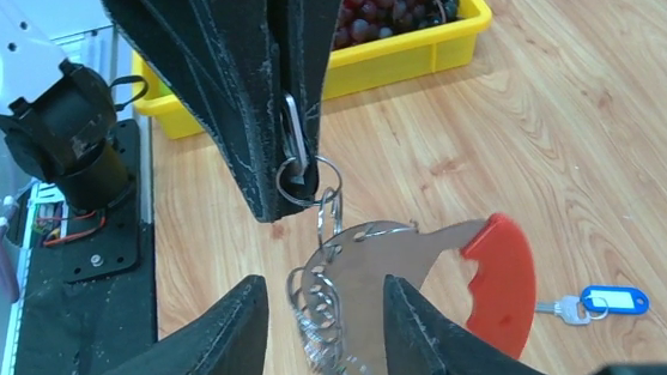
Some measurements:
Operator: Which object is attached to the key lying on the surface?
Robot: A blue tag
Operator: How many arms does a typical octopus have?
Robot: Eight arms
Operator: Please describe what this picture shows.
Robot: The picture shows black robotic gripper parts above a wood-grain surface, with a metal ring and chain, a grey and red object, a key with a blue tag, and a yellow container holding dark grapes.
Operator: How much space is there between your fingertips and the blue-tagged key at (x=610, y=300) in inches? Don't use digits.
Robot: thirteen inches
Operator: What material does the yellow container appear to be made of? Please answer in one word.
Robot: Plastic
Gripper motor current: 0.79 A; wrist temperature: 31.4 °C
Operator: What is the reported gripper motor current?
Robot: 0.79 A
